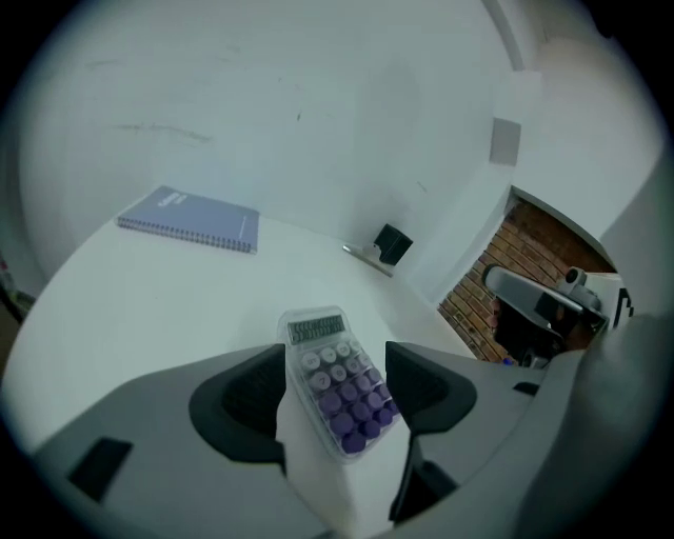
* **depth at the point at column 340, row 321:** 19.6 cm.
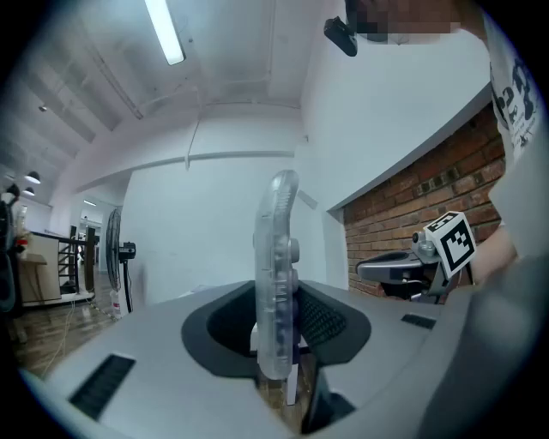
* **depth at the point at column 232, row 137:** 143.7 cm.
